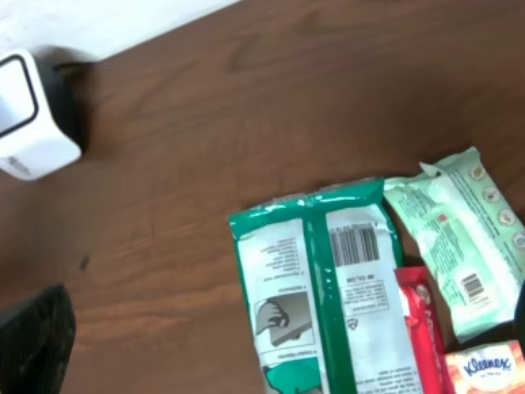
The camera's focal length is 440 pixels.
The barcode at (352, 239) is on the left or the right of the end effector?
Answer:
Right.
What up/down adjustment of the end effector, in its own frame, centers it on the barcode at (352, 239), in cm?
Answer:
13.6 centimetres down.
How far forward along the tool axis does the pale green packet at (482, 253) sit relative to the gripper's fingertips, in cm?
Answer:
Around 19.2 centimetres.
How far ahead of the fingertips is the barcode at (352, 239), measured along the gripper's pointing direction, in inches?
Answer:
Around 8.8 inches.
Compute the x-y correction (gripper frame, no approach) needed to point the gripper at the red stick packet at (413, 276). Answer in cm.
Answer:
9.6 centimetres right and 15.0 centimetres down.
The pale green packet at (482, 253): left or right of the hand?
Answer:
Right.
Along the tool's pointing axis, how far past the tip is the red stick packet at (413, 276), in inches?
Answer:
Around 7.8 inches.
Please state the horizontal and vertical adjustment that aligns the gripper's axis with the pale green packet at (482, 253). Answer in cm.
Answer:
14.2 centimetres right and 12.5 centimetres down.
